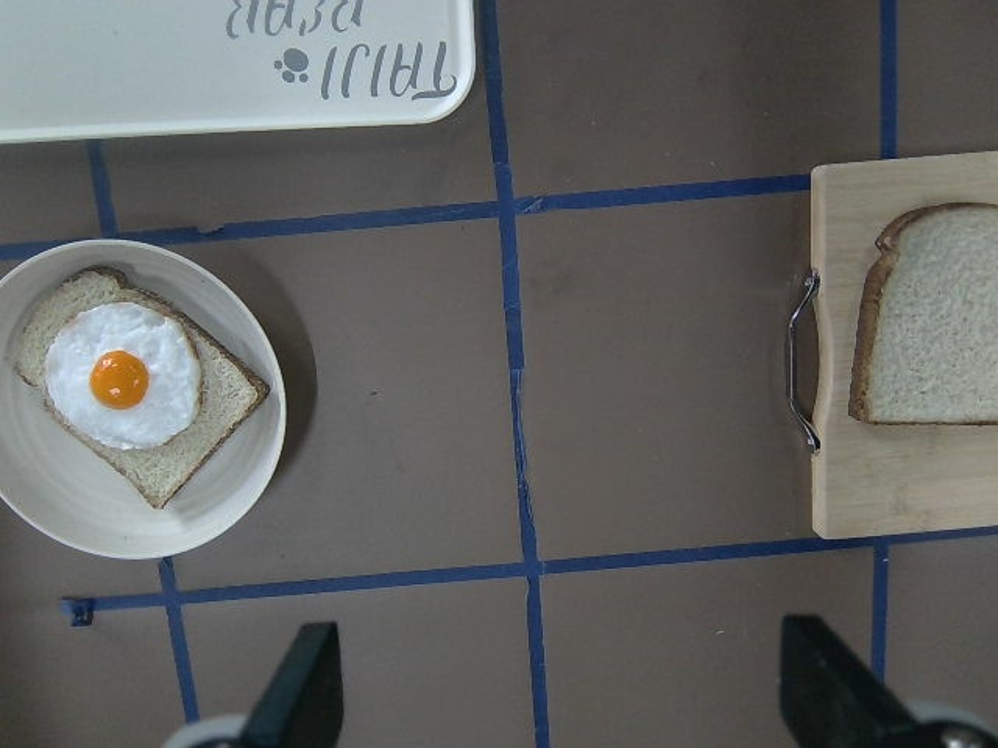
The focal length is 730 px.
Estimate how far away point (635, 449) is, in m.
0.48
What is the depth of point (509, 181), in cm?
44.6
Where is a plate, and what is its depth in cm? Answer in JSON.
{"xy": [56, 483], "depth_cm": 46.6}
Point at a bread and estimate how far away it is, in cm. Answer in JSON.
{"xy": [234, 390], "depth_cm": 44.7}
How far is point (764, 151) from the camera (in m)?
0.44
